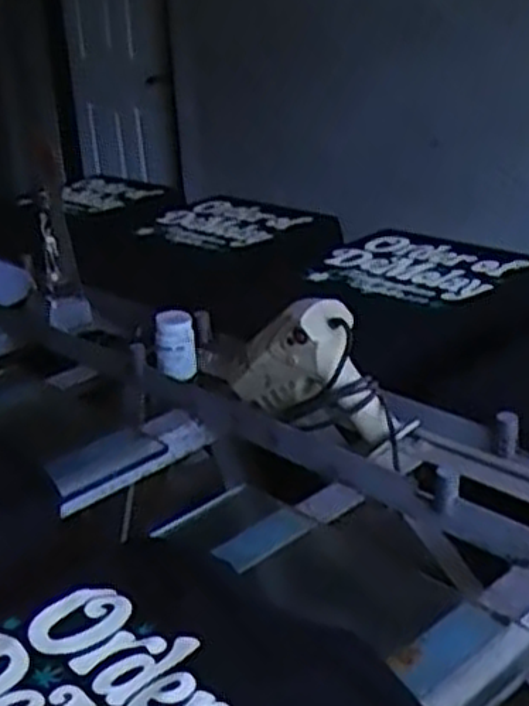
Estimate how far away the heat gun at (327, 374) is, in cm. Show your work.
Opposite edges: (292, 303), (379, 450)
Actual size ≈ 22.5 cm
Size in pixels = √((379 - 292)² + (450 - 303)²) = 171 px
Focal length ≈ 920 px
Depth = focal length × actual size / size in pixels = 920 × 22.5 / 171 = 121.1 cm
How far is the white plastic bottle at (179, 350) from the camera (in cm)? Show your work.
Opposite edges: (172, 309), (179, 382)
Actual size ≈ 11.5 cm
Size in pixels = √((179 - 172)² + (382 - 309)²) = 73 px
Depth = focal length × actual size / size in pixels = 920 × 11.5 / 73 = 144.9 cm
